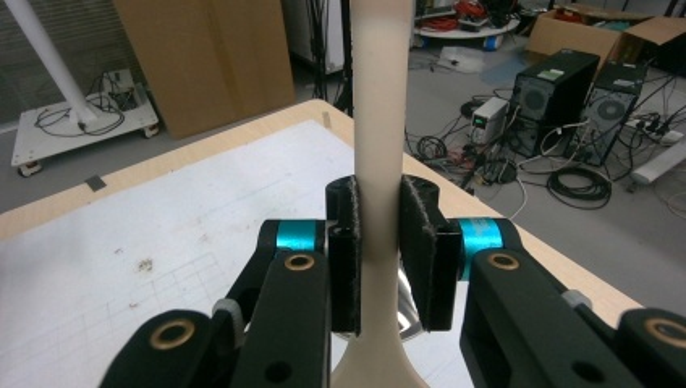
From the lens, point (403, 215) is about 0.10 m away.
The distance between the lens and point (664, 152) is 1.47 m.
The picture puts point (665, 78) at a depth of 2.09 m.
